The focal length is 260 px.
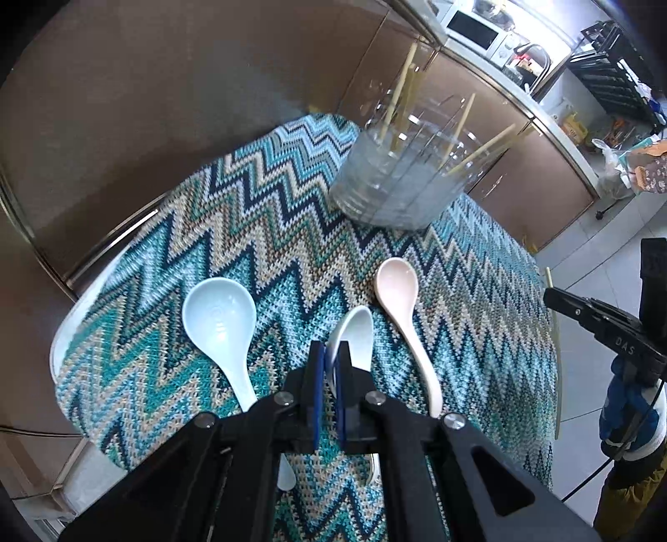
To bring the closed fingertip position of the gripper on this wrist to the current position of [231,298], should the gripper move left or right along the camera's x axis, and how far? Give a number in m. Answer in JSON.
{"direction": "left", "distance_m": 0.066}

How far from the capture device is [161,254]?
17.4cm

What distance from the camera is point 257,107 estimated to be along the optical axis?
0.270 meters

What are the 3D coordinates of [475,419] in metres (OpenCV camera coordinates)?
(0.147, 0.141, 0.200)

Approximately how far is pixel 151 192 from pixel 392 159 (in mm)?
252

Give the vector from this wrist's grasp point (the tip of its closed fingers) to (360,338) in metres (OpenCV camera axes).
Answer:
(0.017, -0.002, 0.010)

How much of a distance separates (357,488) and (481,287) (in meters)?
0.290

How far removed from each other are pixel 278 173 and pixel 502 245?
419 mm

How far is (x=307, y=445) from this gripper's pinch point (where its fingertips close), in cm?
6.8

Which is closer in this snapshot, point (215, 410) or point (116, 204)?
point (215, 410)

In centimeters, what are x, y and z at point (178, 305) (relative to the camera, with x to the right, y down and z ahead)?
(-11.0, 1.8, 16.2)

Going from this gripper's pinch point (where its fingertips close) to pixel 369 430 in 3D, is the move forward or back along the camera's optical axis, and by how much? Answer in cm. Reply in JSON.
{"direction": "back", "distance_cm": 6.3}

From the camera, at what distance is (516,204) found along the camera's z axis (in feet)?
2.828

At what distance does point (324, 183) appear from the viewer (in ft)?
0.958

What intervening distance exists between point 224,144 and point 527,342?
0.510 m

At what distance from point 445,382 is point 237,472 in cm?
21.9

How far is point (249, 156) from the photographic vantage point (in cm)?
26.8

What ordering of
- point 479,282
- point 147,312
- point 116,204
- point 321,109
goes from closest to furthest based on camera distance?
point 147,312, point 116,204, point 479,282, point 321,109

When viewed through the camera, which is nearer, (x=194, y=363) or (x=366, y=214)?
(x=194, y=363)

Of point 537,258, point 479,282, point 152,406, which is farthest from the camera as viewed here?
point 537,258

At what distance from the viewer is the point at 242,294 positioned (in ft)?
0.542

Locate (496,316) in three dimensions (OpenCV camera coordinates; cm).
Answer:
(22.5, 4.9, 29.1)

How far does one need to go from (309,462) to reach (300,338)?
0.092 m

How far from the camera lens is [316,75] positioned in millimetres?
307

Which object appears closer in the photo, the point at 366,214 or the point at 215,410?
the point at 215,410

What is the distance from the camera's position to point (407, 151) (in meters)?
0.193

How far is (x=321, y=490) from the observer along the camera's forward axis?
13.3cm
